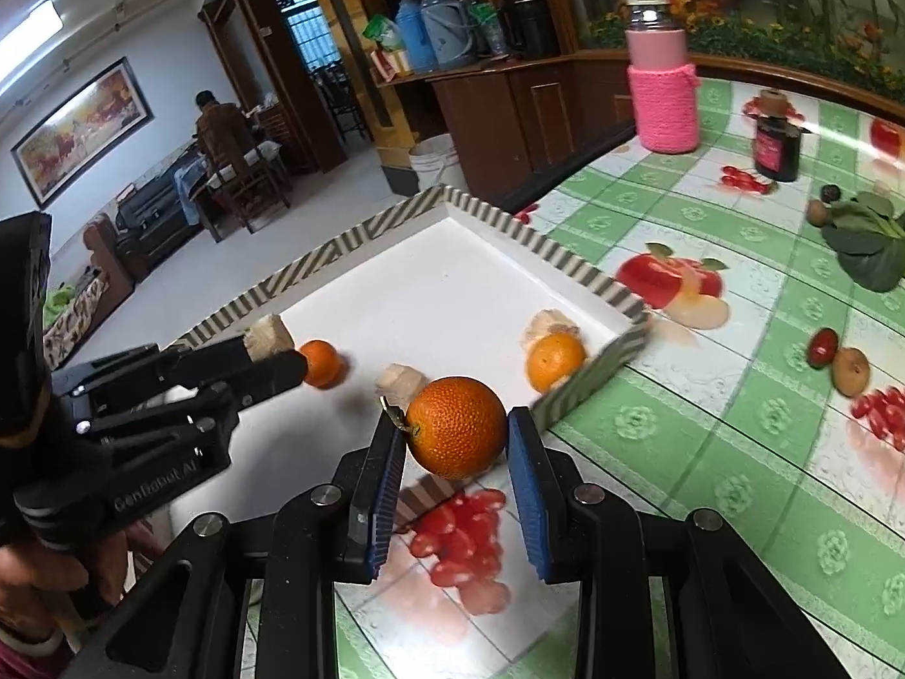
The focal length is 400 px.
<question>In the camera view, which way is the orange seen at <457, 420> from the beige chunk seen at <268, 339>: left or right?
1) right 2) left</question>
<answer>1)</answer>
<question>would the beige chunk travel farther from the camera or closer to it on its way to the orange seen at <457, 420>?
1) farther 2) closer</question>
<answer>2)</answer>
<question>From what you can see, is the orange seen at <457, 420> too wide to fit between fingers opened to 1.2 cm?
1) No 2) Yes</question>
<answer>2)</answer>
